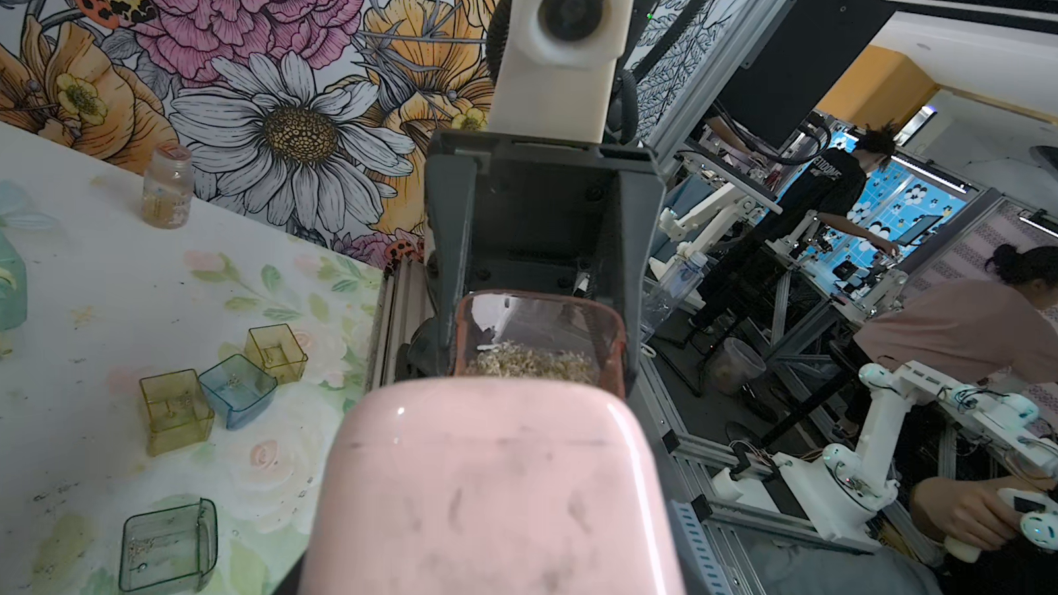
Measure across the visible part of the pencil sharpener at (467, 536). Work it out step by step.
Physical size ≈ 4.8 cm
Edges: (311, 536), (671, 536)
Size in pixels = 671 - 311 = 360 px
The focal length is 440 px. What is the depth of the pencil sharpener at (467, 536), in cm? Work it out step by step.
Distance = focal length * physical size / size in pixels = 440 * 4.8 / 360 = 5.9 cm
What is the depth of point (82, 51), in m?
0.59
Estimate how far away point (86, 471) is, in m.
0.35
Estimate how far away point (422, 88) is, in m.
0.64
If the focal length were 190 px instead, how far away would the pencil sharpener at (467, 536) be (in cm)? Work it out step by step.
Distance = focal length * physical size / size in pixels = 190 * 4.8 / 360 = 2.5 cm
